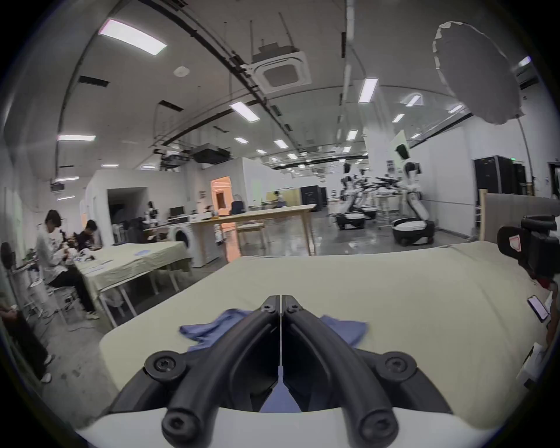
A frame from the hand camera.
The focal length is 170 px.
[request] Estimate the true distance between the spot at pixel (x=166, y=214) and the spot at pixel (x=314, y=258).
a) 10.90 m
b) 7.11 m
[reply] b
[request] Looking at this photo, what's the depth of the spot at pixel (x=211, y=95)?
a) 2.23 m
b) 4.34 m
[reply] b
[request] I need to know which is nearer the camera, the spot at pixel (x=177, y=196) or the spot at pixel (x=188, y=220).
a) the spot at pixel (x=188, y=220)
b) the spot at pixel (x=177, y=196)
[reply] a
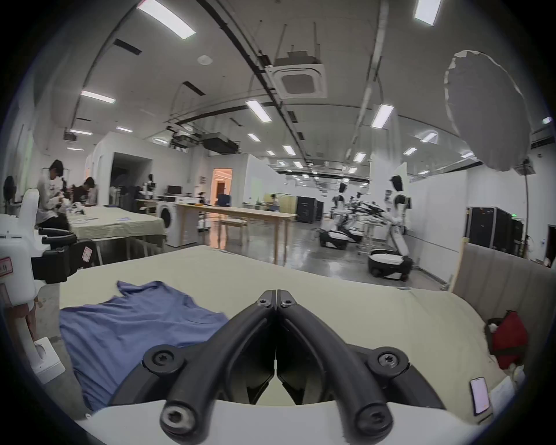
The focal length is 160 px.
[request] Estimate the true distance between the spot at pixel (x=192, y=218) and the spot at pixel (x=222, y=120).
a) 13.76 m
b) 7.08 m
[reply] b
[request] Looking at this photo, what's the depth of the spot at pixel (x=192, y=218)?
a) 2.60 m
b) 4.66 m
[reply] a
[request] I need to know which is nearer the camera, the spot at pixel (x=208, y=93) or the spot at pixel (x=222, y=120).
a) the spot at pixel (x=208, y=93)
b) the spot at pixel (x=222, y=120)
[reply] a
